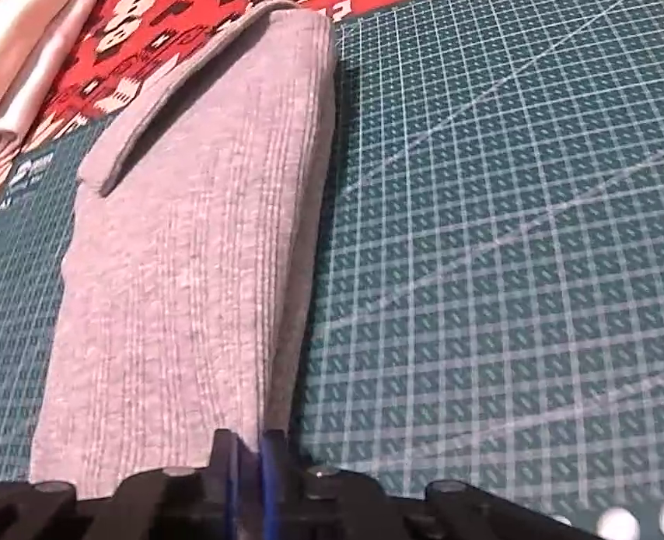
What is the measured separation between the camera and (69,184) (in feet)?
1.21

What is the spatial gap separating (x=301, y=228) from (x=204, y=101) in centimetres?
8.5

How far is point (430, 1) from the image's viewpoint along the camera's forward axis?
302mm

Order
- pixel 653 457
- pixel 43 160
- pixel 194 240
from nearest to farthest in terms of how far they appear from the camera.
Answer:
1. pixel 653 457
2. pixel 194 240
3. pixel 43 160

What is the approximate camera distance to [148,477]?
0.09 metres

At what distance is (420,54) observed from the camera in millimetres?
280

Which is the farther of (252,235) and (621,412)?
(252,235)

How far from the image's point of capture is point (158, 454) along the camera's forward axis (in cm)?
16.3

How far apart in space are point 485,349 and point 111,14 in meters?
0.55

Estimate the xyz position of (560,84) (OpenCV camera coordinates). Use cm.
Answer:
(10.1, -8.1, 22.9)

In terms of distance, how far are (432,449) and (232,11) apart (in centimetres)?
36.5

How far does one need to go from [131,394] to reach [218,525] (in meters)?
0.10

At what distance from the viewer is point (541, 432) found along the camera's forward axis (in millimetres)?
161

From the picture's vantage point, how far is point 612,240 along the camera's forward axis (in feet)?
0.60

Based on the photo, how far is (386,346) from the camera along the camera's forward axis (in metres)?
0.20

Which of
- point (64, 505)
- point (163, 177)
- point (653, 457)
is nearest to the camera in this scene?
point (64, 505)

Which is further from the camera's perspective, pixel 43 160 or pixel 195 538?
pixel 43 160

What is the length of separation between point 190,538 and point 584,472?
116 mm

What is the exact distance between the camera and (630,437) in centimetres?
14.7

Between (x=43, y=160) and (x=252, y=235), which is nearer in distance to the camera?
(x=252, y=235)

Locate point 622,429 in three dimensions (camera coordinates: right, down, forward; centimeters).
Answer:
(8.7, 4.4, 15.0)

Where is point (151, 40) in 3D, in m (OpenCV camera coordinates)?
(-0.148, -0.198, 0.449)
